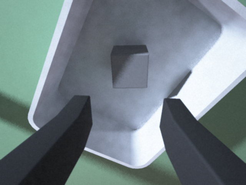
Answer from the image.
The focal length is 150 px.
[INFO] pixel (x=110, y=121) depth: 251mm.
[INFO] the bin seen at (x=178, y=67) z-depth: 206mm.
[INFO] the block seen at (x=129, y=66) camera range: 166mm.
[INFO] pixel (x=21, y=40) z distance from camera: 199mm.
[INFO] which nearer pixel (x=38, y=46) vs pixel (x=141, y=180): Pixel (x=38, y=46).
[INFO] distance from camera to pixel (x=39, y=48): 203mm.
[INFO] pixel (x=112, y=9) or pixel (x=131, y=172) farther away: Pixel (x=131, y=172).
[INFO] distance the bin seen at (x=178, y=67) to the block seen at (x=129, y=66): 78mm.
